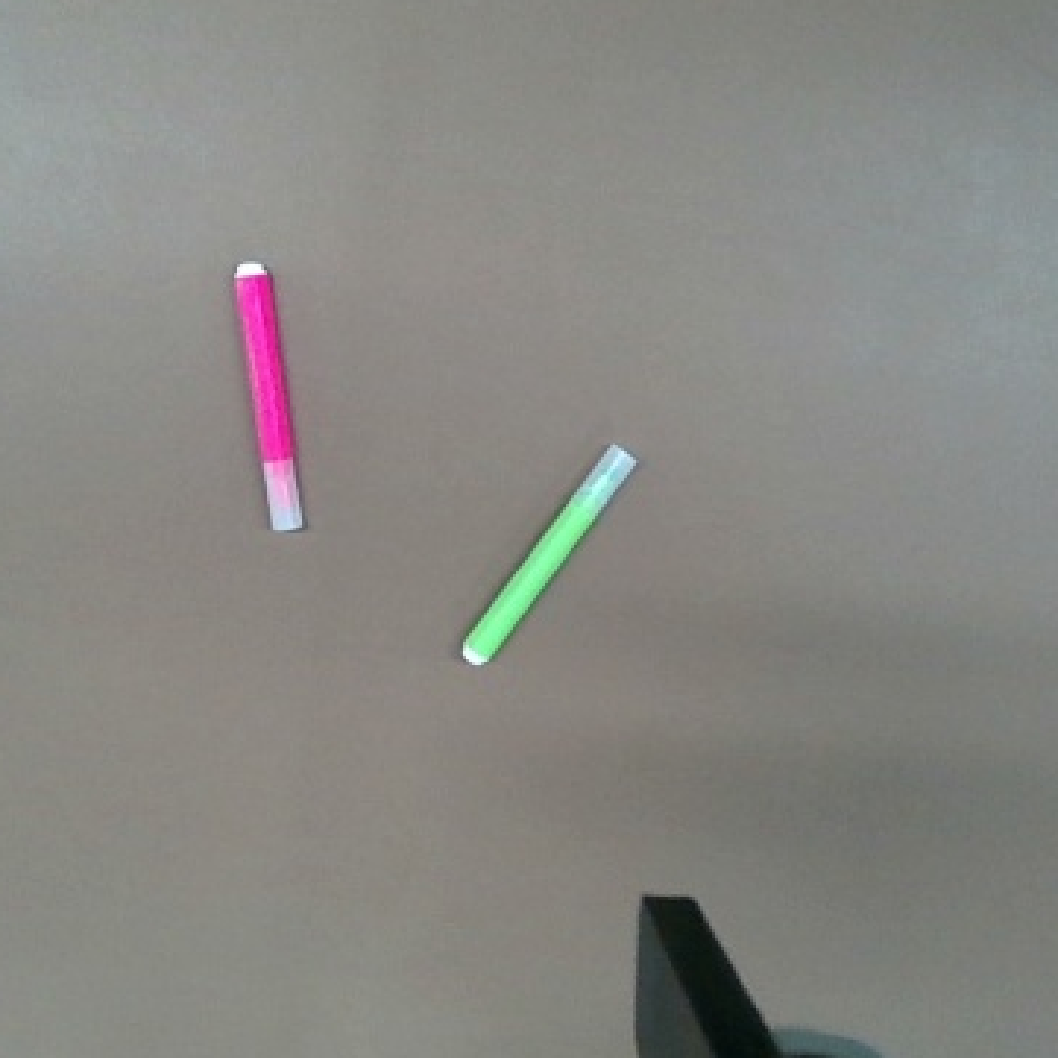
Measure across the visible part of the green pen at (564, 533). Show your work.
True size: about 13.3 cm
Edges: (470, 661), (627, 449)
Size in the image = sqrt((627 - 470)^2 + (661 - 449)^2) = 264 px
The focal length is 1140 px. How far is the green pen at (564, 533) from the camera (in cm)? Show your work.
Depth = focal length * true size / size in the image = 1140 * 13.3 / 264 = 57.4 cm
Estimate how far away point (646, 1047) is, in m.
0.140
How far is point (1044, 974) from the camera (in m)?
0.609
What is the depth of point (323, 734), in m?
0.597
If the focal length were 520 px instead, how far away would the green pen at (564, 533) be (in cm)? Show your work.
Depth = focal length * true size / size in the image = 520 * 13.3 / 264 = 26.2 cm
